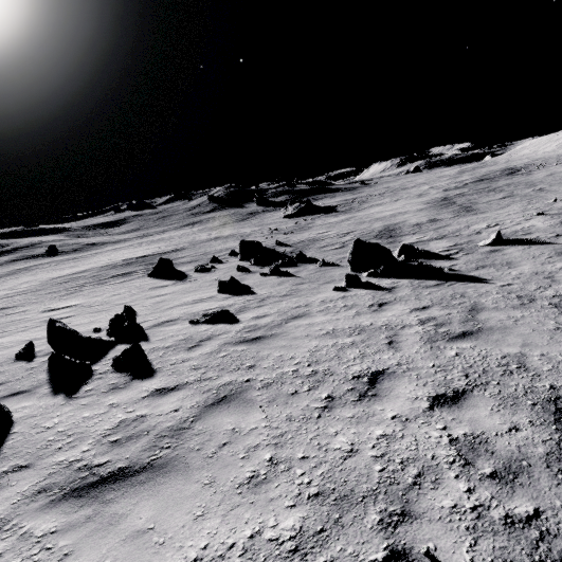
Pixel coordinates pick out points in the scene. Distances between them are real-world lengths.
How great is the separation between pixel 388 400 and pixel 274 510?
2061 millimetres

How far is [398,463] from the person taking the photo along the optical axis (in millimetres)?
3164

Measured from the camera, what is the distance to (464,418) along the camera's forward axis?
12.1 ft

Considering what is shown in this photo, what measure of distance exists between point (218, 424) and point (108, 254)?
43376 millimetres

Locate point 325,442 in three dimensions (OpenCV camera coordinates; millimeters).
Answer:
(481, 1749, 3604)

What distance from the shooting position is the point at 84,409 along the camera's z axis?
16.9ft

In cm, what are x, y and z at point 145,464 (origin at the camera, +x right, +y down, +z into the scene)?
(-146, 199, 367)

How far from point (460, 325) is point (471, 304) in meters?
1.60

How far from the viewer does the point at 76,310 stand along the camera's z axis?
590 inches

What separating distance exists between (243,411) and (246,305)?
257 inches

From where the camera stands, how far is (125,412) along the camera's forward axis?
4.88m

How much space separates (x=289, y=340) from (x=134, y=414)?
10.5 ft

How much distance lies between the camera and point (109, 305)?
1497cm

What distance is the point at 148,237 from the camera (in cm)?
6305

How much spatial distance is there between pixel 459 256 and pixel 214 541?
13.5 meters

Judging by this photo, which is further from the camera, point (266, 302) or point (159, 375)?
point (266, 302)

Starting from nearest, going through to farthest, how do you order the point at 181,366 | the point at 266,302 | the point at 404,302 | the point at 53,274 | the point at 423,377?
1. the point at 423,377
2. the point at 181,366
3. the point at 404,302
4. the point at 266,302
5. the point at 53,274

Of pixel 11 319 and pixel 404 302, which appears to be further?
pixel 11 319

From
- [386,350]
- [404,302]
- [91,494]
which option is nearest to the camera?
[91,494]

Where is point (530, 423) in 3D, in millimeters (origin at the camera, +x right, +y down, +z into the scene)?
(2643, 1515, 3476)

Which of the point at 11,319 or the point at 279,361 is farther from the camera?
the point at 11,319

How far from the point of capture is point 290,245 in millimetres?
25543

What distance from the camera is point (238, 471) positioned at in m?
3.36
